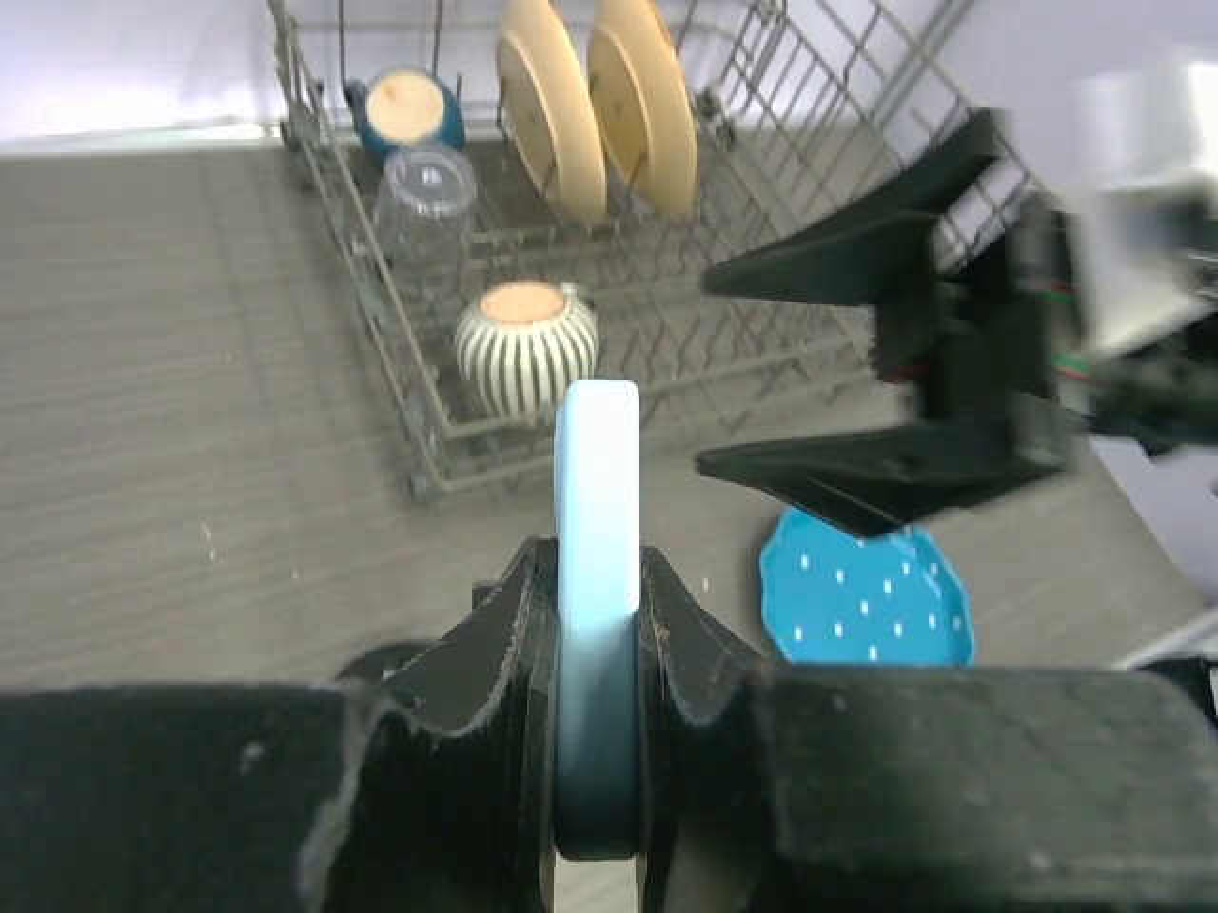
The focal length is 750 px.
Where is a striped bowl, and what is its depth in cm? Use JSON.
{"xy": [526, 341], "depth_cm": 48.7}
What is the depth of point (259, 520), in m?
0.520
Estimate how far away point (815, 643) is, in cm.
58.6
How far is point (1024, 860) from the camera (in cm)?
2.9
